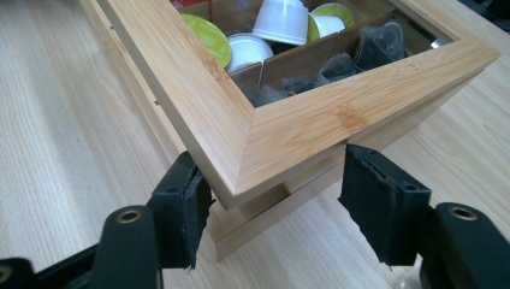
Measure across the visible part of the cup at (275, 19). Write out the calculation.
Physical span ≈ 3.9 cm
Opposite edges: (258, 17), (307, 23)
Apparent span = √((307 - 258)² + (23 - 17)²) = 49 px
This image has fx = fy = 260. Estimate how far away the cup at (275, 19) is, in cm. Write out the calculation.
Depth = focal length · physical span / apparent span = 260 · 3.9 / 49 = 20.7 cm
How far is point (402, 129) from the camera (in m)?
0.20
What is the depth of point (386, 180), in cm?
7.3
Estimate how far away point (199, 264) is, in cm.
17.2
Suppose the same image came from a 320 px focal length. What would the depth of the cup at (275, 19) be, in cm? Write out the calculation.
Depth = focal length · physical span / apparent span = 320 · 3.9 / 49 = 25.5 cm
